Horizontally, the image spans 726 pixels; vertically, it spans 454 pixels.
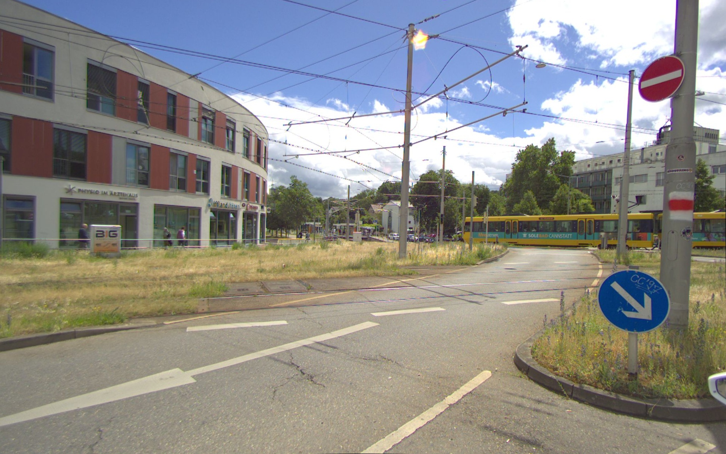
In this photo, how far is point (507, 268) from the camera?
46.2 ft

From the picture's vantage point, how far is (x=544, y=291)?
29.2 ft

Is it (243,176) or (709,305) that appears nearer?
(709,305)

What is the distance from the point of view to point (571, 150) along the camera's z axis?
78164 millimetres

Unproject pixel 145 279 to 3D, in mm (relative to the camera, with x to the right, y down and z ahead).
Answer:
(-5964, 1304, 10090)

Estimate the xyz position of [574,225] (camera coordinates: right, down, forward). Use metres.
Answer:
(21.13, -0.41, 37.76)

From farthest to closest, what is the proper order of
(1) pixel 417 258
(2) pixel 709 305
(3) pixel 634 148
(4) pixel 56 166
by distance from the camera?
(3) pixel 634 148, (4) pixel 56 166, (1) pixel 417 258, (2) pixel 709 305

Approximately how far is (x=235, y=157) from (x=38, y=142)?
15.7 m

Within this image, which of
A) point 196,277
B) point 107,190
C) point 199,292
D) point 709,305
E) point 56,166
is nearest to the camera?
point 709,305

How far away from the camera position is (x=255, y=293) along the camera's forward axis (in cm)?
843

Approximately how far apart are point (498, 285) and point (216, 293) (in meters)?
7.06

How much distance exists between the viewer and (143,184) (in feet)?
82.1

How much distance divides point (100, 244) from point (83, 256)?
45.1 inches

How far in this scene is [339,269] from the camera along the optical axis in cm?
1221

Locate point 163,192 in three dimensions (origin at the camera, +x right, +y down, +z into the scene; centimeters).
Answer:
(-1423, -252, 2622)

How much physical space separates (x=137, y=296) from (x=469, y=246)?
16739mm

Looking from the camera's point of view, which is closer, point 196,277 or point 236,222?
point 196,277

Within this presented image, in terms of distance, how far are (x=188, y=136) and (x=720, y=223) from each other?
4473 centimetres

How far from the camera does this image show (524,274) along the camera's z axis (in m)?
12.3

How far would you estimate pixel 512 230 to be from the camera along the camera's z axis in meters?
41.4

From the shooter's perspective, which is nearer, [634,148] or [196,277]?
[196,277]

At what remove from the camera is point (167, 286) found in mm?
8524

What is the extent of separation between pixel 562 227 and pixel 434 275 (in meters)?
32.6
